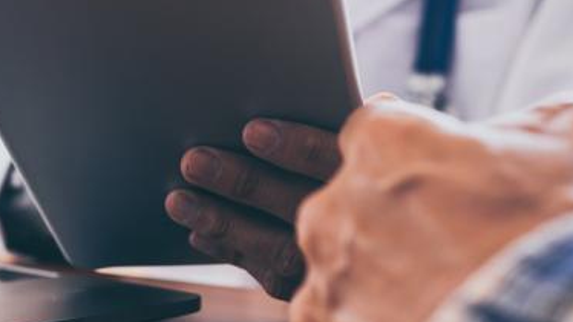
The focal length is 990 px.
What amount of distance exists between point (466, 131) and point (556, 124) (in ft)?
0.12

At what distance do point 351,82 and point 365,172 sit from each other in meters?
0.15

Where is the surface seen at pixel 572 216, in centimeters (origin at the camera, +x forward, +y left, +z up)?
(27, -7, -1)

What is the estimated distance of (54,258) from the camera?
818 mm

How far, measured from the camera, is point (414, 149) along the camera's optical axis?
0.29 meters

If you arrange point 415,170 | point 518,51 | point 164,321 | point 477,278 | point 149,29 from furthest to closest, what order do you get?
point 518,51 > point 164,321 > point 149,29 > point 415,170 > point 477,278

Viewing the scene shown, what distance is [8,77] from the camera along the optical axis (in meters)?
0.51

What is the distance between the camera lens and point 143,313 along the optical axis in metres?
0.50

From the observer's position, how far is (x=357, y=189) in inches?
11.8

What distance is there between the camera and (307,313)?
0.32 meters

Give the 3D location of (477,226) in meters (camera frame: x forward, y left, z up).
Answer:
(0.27, -0.05, -0.02)

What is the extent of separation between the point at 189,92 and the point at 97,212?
0.12m

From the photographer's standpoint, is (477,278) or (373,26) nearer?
(477,278)

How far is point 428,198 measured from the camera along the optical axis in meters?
0.28

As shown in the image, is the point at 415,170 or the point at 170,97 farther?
the point at 170,97

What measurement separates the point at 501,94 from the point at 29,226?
46cm

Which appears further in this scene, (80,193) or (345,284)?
(80,193)

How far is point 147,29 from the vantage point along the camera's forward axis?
45 centimetres

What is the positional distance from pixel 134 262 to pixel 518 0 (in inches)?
20.1

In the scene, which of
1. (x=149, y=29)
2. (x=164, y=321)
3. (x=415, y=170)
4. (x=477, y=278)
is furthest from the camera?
(x=164, y=321)

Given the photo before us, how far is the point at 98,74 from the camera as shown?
1.58ft

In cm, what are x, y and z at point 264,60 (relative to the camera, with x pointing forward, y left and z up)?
(45, 1, 5)

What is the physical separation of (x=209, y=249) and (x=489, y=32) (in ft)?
1.62
